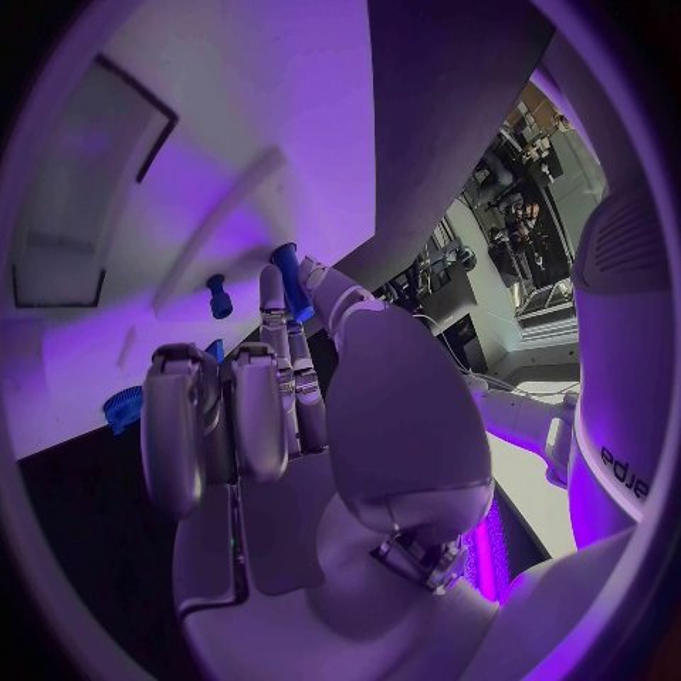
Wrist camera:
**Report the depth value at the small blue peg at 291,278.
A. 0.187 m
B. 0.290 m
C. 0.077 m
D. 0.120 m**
D

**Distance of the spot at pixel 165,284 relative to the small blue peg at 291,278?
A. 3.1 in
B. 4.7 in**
A

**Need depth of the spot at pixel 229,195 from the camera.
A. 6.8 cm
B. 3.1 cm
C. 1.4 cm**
A

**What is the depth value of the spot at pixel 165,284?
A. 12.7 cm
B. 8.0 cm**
B

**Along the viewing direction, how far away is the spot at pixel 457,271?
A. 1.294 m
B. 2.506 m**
A

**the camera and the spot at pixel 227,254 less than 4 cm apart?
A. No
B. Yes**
A

